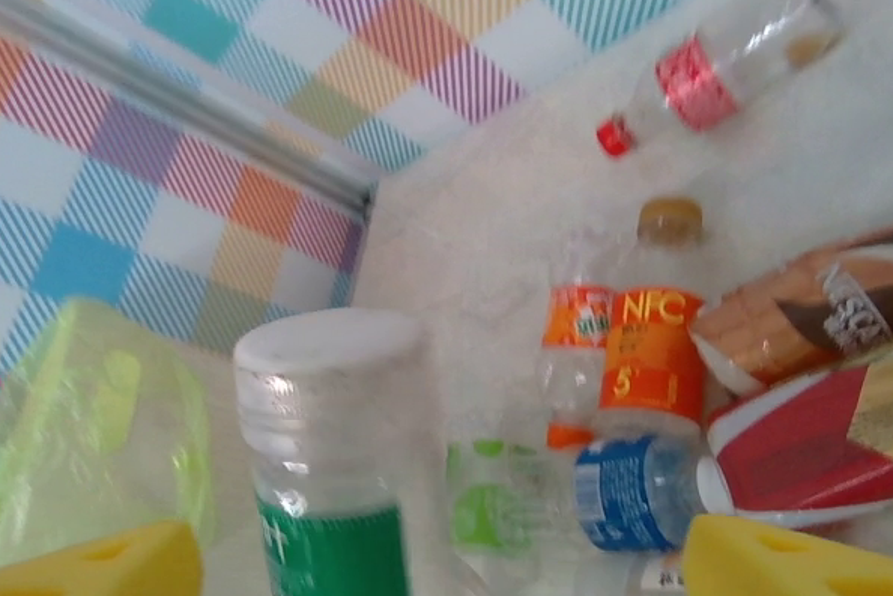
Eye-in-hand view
Measured sideways from the fingers, the position of the white cap near (x=713, y=489) is 14 cm to the right.
The approach depth from the fingertips to the white cap near (x=713, y=489) is about 16 cm.
